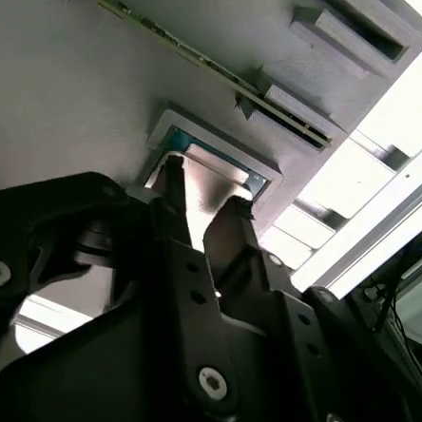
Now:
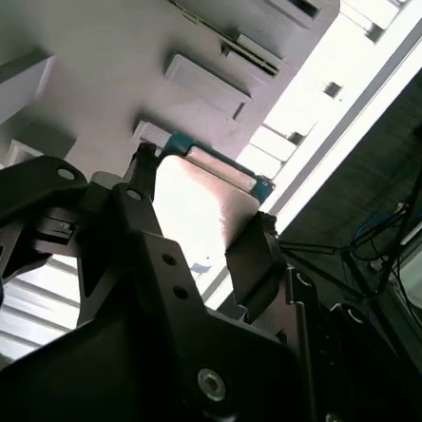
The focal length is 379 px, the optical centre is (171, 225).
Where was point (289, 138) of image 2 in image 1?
[323, 216]
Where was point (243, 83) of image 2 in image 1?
[269, 150]
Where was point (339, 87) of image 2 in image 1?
[407, 158]
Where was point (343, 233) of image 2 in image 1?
hidden
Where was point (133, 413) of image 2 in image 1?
on the gripper
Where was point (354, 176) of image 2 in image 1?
hidden
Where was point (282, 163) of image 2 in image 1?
[313, 250]
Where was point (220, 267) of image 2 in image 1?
hidden
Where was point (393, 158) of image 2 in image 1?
hidden
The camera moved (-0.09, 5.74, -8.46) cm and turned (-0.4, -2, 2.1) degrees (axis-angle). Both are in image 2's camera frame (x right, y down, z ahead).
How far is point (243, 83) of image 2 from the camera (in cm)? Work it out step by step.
Same point in image 1: (269, 150)
Lens distortion: small
With the camera's turn undone = (269, 150) rotated by (0.4, 2, -2.1) degrees = (280, 143)
Disparity in y = 143 − 83 = 60 px
Pixels from centre = 143 − 225 = -82 px
Depth = (focal length × move down − pixels from centre × move ahead) ÷ disparity = (379 × 5.74 − (-82) × (-8.46)) ÷ 60 = (2175.46 − 693.72) ÷ 60 = 1481.74 ÷ 60 = 24.7 cm
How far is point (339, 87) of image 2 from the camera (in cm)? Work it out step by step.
Same point in image 1: (407, 158)
Lens distortion: small
With the camera's turn undone = (407, 158) rotated by (0.4, 2, -2.1) degrees = (423, 145)
Disparity in x = 423 − 339 = 84 px
Pixels from centre = 423 − 171 = 252 px
Depth = (focal length × move right − pixels from centre × move ahead) ÷ disparity = (379 × (-0.09) − 252 × (-8.46)) ÷ 84 = (-34.11 − (-2131.92)) ÷ 84 = 2097.81 ÷ 84 = 25.0 cm
